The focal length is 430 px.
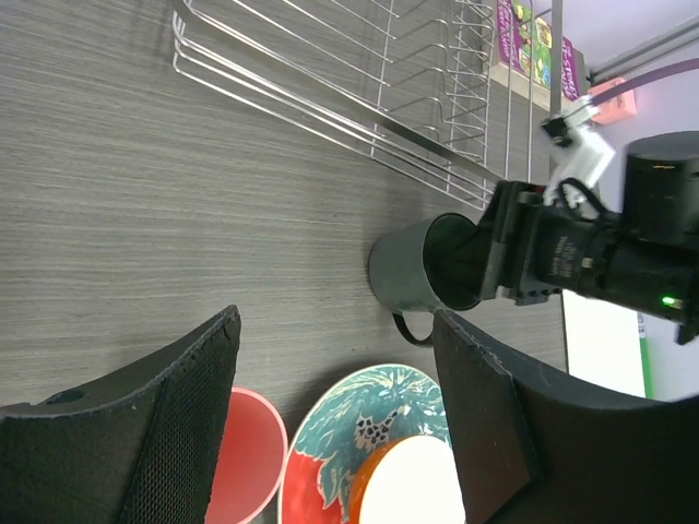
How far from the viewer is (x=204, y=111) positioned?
14.32 inches

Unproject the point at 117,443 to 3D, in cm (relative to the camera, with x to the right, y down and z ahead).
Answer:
(-3.6, 2.8, 6.6)

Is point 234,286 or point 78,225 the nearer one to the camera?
point 78,225

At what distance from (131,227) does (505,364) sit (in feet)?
1.00

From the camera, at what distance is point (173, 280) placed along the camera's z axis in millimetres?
332

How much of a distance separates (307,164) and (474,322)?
273mm

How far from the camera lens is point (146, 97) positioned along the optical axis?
0.34 m

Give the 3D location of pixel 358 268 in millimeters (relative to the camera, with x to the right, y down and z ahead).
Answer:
(8, 4, 431)

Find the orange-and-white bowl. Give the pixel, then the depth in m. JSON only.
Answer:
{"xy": [421, 486], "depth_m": 0.357}

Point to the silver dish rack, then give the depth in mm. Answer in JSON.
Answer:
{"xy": [360, 66], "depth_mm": 469}

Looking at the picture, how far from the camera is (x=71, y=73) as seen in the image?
311 mm

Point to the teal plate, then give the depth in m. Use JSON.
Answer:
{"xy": [360, 426], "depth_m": 0.396}

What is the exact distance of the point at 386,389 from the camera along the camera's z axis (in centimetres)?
41.0

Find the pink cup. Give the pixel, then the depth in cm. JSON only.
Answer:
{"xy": [249, 459], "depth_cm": 26.7}

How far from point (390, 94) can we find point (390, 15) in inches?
4.00

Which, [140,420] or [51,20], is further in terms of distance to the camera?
[51,20]

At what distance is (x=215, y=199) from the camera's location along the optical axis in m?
0.36

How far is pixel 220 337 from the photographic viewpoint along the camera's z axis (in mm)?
123

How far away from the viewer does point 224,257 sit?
0.36 meters

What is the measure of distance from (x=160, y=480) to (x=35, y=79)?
1.091 feet

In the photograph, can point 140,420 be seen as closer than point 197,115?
Yes
